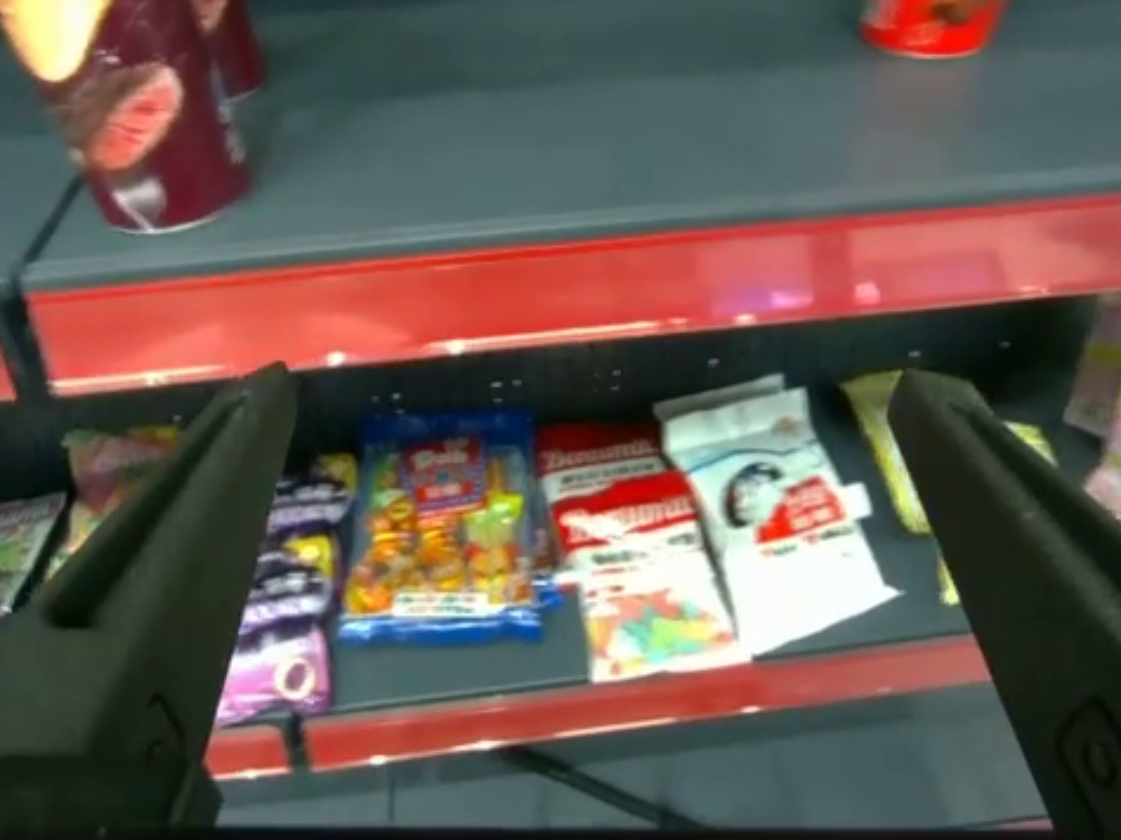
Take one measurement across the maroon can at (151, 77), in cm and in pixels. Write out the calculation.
True size: about 6.3 cm
Endpoints: (58, 124), (208, 49)
Apparent size = sqrt((208 - 58)^2 + (124 - 49)^2) = 168 px
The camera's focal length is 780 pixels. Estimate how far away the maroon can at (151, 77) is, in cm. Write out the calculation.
Distance from the camera = focal length * true size / apparent size = 780 * 6.3 / 168 = 29.2 cm
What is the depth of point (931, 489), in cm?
11.6
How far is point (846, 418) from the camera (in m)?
0.79
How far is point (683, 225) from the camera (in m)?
0.31
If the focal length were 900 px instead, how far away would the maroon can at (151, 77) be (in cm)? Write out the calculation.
Distance from the camera = focal length * true size / apparent size = 900 * 6.3 / 168 = 33.8 cm
